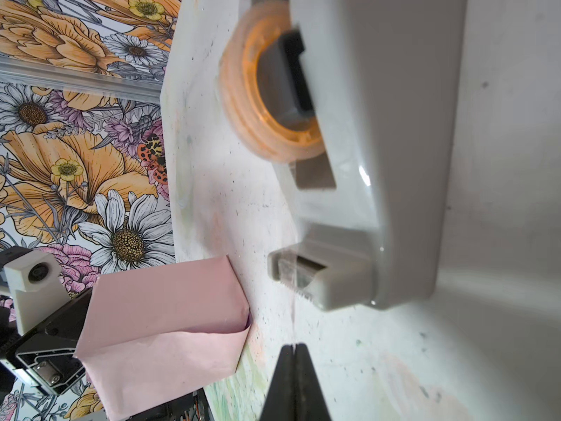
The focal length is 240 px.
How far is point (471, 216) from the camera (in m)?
0.072
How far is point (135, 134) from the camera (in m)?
0.753
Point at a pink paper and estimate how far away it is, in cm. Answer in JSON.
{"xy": [165, 329], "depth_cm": 20.4}
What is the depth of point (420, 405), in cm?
9.4
